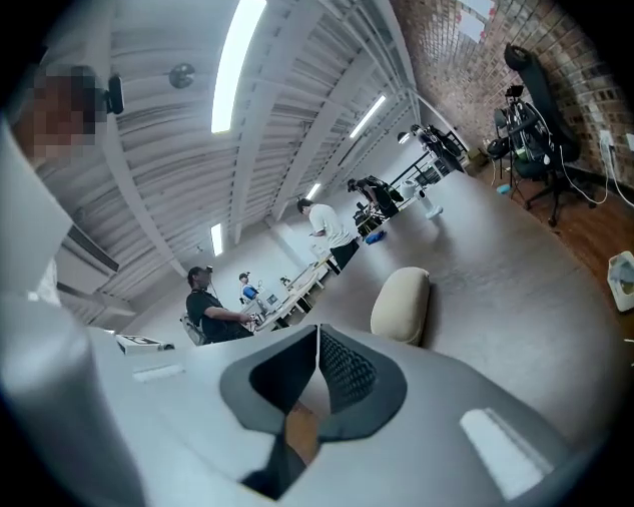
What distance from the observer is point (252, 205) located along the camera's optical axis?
3.898 metres

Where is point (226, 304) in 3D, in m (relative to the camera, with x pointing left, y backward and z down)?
(2.388, -3.586, 1.347)

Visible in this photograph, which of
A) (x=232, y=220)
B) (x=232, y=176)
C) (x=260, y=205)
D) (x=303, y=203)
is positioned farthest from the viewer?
(x=260, y=205)

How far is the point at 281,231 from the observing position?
4934mm

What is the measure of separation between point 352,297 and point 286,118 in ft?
10.099

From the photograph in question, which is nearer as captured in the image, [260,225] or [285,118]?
[285,118]

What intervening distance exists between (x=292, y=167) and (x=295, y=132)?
3.242 ft

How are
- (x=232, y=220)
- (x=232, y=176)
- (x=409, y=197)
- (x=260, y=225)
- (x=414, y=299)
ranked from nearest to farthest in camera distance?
(x=414, y=299) < (x=409, y=197) < (x=232, y=176) < (x=232, y=220) < (x=260, y=225)

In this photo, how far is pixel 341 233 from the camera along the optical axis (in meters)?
1.904

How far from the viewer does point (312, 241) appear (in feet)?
16.961

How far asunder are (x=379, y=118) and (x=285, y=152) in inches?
130.97

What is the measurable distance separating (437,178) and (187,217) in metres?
5.923

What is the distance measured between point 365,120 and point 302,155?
65.24 inches

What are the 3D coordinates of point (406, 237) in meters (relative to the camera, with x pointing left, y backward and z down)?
(-0.354, -0.549, -0.061)

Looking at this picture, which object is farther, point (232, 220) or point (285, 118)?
point (232, 220)

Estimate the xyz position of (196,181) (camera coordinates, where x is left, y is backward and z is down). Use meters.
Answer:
(1.925, -1.917, -1.137)

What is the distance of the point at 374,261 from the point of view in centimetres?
63.4

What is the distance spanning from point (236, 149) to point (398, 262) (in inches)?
110.48

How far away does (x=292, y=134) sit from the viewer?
261.5cm

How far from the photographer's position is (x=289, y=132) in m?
2.501

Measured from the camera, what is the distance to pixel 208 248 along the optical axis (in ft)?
12.336

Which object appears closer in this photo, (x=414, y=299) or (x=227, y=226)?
(x=414, y=299)

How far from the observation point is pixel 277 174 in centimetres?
353.2
